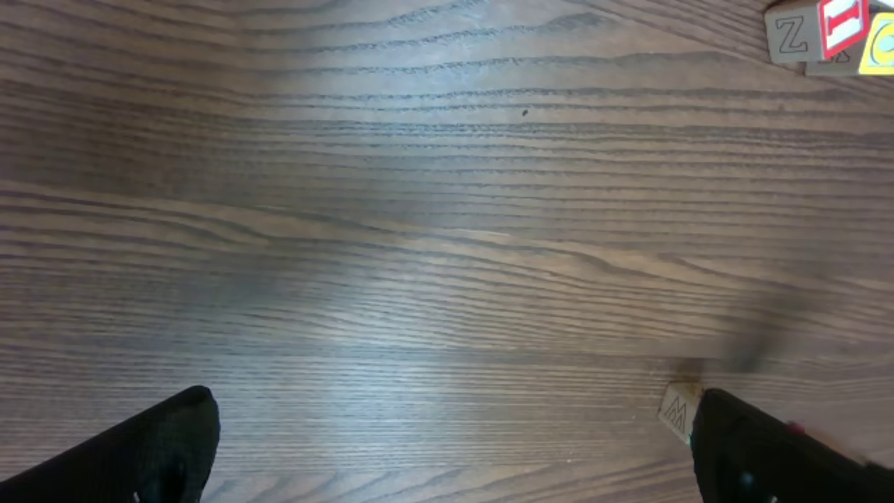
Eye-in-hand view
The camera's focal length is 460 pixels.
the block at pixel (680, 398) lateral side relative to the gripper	right
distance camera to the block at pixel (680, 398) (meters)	0.318
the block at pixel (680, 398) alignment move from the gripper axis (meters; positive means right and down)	(0.164, 0.161)
